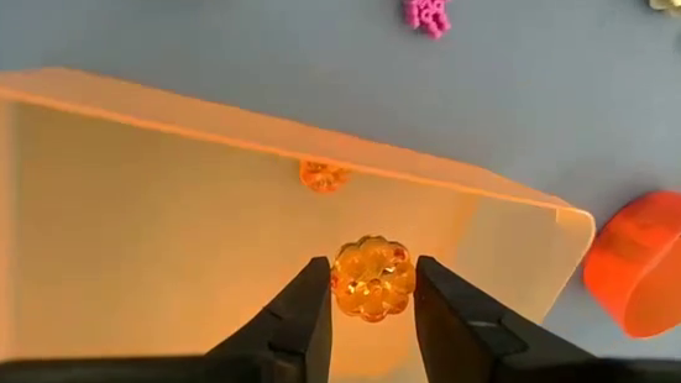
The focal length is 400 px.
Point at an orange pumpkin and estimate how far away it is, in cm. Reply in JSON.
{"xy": [373, 277], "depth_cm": 10.0}
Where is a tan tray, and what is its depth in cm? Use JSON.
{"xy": [129, 225], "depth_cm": 18.1}
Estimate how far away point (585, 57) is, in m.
0.222
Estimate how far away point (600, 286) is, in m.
0.302
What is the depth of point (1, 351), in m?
0.189
